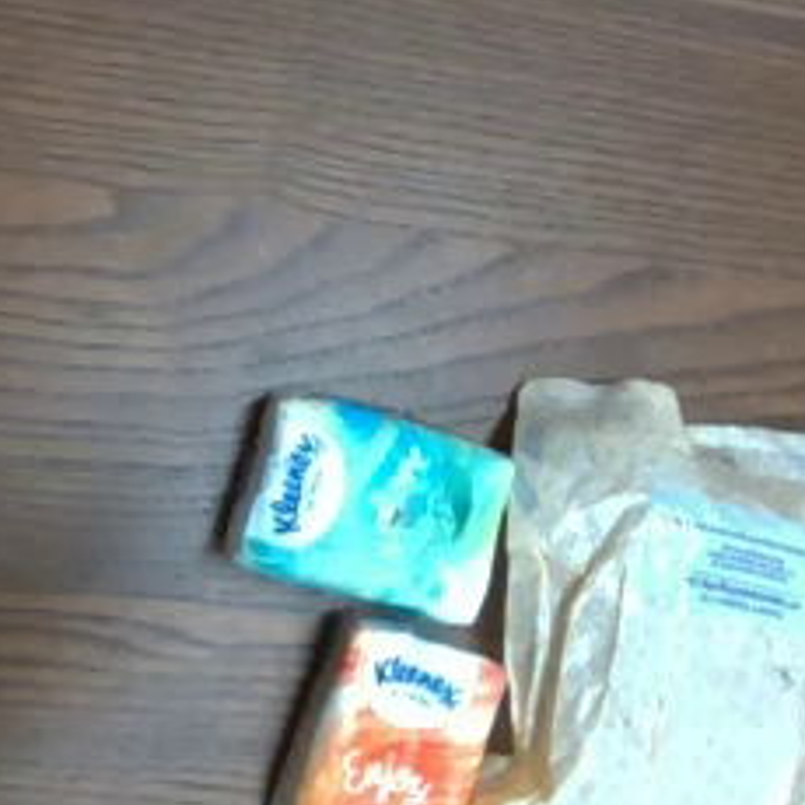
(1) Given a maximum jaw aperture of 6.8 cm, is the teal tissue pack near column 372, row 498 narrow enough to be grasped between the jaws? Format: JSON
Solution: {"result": true}
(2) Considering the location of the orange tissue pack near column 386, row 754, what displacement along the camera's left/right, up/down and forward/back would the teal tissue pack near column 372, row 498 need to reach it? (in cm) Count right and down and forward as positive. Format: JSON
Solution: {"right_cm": 0, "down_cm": 7, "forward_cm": 0}
